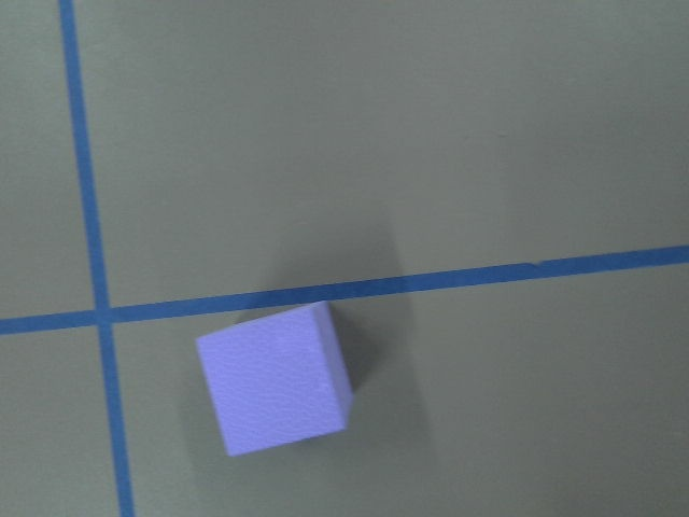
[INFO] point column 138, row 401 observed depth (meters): 0.316
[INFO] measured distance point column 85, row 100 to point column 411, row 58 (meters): 0.207
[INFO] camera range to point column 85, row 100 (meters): 0.318
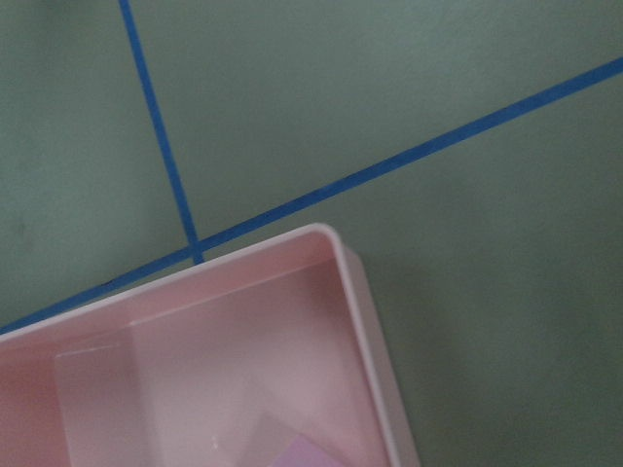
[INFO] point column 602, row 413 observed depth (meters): 0.292
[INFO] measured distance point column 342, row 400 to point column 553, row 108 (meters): 0.259
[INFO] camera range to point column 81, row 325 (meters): 0.336
